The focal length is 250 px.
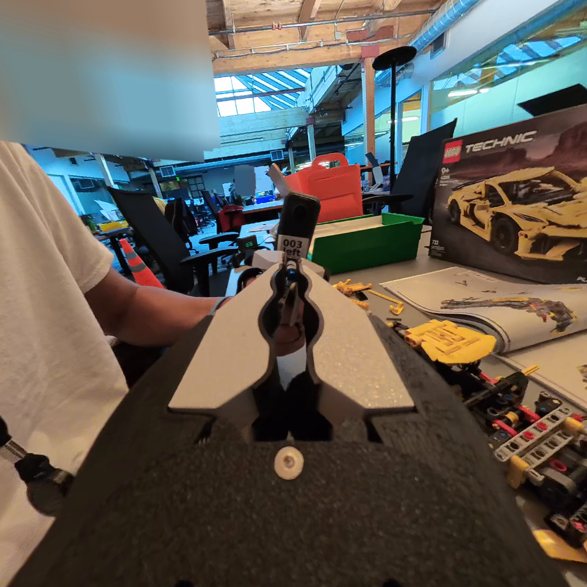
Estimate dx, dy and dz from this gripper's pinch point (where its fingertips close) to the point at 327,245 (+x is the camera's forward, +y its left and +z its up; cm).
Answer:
(42.8, -8.2, 9.8)

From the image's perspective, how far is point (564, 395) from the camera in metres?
0.230

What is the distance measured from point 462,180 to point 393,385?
0.616 meters

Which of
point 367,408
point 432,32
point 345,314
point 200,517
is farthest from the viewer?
point 432,32

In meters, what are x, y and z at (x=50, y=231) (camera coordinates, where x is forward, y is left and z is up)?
(0.285, 0.281, 0.072)

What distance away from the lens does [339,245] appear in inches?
23.03

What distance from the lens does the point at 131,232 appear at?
378.6 cm

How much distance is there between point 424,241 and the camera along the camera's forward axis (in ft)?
2.572

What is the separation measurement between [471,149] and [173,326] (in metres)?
0.647

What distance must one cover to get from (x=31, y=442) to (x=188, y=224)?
4.709 meters

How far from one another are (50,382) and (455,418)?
1.127 ft

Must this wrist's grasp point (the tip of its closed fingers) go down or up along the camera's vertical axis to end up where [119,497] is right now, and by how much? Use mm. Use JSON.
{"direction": "down", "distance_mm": 52}

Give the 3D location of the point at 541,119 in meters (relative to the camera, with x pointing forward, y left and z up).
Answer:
(0.388, -0.390, 0.274)

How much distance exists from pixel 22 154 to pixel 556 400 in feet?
1.847

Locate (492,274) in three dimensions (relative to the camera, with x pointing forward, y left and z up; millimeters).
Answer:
(497, -402, 39)

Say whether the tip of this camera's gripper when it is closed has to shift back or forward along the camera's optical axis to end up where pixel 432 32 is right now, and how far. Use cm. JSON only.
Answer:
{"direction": "forward", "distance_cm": 348.4}

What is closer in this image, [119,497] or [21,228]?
[119,497]

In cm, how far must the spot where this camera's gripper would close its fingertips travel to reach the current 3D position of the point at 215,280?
131.8

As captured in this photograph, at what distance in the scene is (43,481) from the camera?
0.560ft

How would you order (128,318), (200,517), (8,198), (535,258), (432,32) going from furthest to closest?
(432,32)
(535,258)
(128,318)
(8,198)
(200,517)

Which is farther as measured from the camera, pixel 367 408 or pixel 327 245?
pixel 327 245

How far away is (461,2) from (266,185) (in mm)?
3537

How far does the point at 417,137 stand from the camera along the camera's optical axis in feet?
4.748

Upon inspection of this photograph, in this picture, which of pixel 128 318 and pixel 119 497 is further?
pixel 128 318

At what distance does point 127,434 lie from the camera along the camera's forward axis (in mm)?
58

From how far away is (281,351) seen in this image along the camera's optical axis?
26.6cm

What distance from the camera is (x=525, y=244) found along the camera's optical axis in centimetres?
44.0
